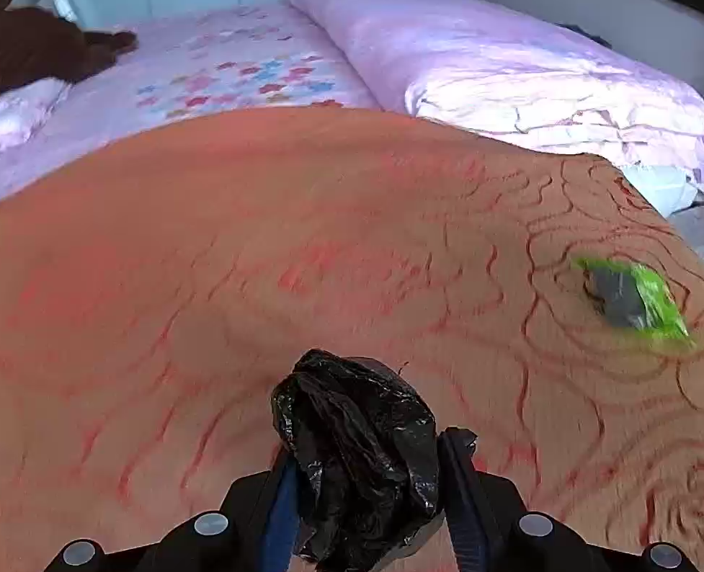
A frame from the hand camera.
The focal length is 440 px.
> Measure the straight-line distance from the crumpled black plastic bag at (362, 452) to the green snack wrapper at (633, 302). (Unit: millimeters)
151 mm
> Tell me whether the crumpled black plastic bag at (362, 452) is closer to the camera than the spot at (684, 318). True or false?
True
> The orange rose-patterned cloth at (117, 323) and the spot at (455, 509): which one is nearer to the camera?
The spot at (455, 509)
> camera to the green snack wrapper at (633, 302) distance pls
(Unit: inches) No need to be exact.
7 in
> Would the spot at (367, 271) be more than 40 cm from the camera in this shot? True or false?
False
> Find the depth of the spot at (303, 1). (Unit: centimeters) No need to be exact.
140 cm
